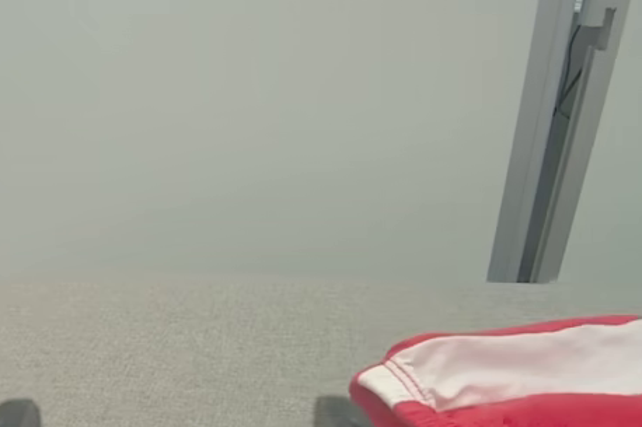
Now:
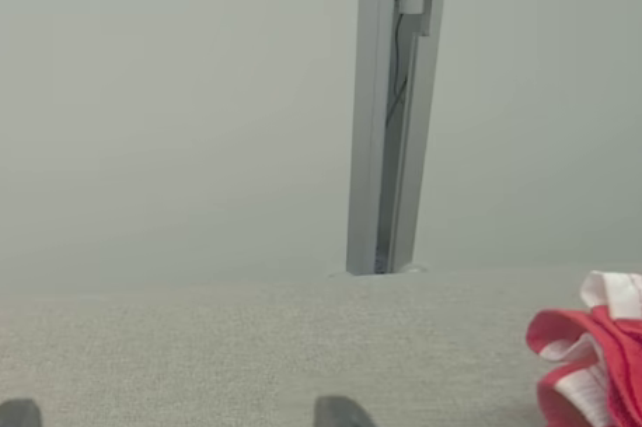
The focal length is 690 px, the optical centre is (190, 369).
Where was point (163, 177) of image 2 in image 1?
[314, 169]
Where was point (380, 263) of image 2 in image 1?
[524, 271]
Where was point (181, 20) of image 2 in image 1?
[353, 17]
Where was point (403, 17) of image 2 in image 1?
[580, 29]
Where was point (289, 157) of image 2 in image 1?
[443, 159]
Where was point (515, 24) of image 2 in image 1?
out of view
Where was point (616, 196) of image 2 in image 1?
out of view
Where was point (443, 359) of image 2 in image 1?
hidden
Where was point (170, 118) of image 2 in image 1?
[329, 112]
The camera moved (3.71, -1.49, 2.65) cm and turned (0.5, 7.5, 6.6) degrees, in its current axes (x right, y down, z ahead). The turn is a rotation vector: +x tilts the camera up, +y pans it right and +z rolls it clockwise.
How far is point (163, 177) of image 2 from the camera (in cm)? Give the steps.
Match in image 1: (314, 169)
Lens distortion: small
With the camera's turn undone = (314, 169) rotated by (-0.5, -7.5, -6.6) degrees = (199, 170)
Parallax in x = 199 - 163 = 36 px
Pixels from centre = 199 - 190 = 9 px
Depth = (focal length · move right - pixels from centre · move ahead) / parallax = (690 · 3.71 - 9 · 2.65) / 36 = (2559.9 - 23.85) / 36 = 2536.05 / 36 = 70.4 cm
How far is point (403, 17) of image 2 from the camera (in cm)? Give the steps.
Match in image 1: (580, 29)
Lens distortion: too large to triangulate
Depth by eye ≈ 62.0 cm
